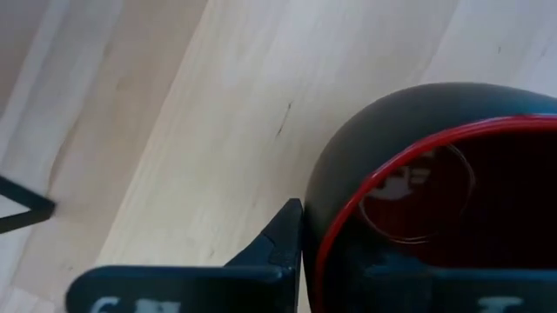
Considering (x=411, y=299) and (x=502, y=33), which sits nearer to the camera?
(x=411, y=299)

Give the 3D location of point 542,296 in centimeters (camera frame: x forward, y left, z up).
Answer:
(3.5, -3.3, -1.7)

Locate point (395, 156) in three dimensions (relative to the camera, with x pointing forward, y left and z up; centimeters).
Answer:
(6.5, -2.7, 0.1)

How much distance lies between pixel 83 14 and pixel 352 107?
18.0 centimetres

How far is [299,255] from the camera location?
70mm

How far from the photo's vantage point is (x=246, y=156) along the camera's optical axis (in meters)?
0.18

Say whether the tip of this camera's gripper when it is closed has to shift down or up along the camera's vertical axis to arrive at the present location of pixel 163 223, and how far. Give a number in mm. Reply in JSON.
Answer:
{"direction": "down", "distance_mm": 23}

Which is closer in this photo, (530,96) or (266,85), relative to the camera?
(530,96)

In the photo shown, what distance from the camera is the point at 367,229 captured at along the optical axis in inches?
3.04

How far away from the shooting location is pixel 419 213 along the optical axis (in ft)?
0.48

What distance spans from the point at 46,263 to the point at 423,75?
274mm

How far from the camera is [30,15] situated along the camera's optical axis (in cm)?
17.9

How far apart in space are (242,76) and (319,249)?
0.434ft

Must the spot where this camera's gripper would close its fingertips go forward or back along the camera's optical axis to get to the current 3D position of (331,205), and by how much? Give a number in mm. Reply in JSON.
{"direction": "back", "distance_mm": 33}

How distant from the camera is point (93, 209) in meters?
0.18

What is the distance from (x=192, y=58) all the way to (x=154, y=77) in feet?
0.09

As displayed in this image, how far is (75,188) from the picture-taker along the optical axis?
183 mm

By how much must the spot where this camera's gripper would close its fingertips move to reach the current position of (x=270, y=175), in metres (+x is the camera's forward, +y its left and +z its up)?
(0.070, 0.017, 0.009)

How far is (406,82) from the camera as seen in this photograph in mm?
174

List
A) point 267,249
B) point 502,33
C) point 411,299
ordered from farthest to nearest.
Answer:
point 502,33 → point 267,249 → point 411,299

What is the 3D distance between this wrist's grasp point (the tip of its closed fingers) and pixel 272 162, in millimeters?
73

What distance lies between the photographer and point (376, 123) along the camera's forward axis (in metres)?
0.08

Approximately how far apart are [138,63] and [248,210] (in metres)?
0.12

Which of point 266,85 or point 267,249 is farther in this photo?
point 266,85

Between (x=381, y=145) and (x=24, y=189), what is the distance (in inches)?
8.89

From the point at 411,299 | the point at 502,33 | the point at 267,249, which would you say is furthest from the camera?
the point at 502,33

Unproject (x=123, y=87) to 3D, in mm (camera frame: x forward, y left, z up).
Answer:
(179, 101, 46)
